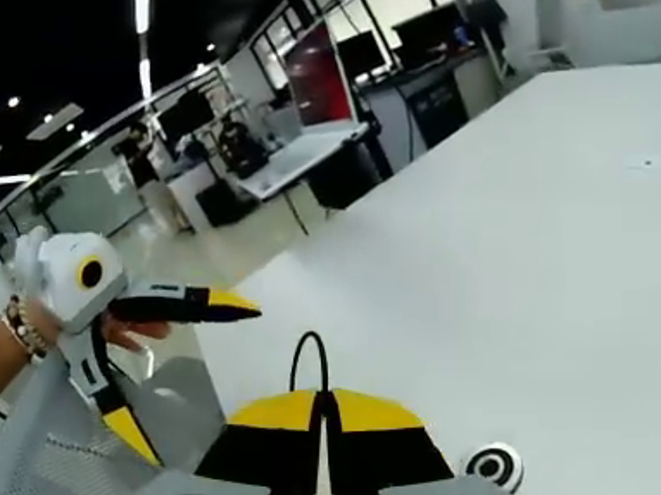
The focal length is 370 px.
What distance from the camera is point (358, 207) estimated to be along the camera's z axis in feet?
2.194

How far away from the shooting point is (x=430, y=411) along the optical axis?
0.870 ft

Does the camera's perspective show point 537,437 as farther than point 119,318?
No

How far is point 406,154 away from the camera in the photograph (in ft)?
7.109

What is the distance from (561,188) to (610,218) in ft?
0.330

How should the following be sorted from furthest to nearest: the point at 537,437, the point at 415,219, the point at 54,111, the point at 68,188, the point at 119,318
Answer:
1. the point at 68,188
2. the point at 54,111
3. the point at 415,219
4. the point at 119,318
5. the point at 537,437

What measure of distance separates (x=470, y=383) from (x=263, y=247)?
96.94 inches

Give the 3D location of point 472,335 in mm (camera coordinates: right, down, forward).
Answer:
(128, 82, 309)

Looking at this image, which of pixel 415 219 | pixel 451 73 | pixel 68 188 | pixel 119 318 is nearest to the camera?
pixel 119 318

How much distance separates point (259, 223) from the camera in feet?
10.436

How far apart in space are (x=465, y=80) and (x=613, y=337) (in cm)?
224.3

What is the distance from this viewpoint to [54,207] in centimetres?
419.4

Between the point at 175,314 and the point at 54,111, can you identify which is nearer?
the point at 175,314

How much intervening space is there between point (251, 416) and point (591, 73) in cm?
105.5

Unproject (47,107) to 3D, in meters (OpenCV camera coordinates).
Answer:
(-3.534, -1.621, 3.286)

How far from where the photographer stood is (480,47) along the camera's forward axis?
2.019 metres

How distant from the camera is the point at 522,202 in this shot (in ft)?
1.427

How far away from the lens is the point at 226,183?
3.671 meters

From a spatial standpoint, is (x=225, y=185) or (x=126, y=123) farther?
(x=126, y=123)

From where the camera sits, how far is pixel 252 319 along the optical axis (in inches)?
19.52

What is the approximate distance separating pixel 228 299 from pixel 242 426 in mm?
236

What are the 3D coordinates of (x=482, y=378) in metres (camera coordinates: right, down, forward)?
(0.122, 0.109, 0.267)

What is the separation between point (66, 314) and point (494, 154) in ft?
2.132
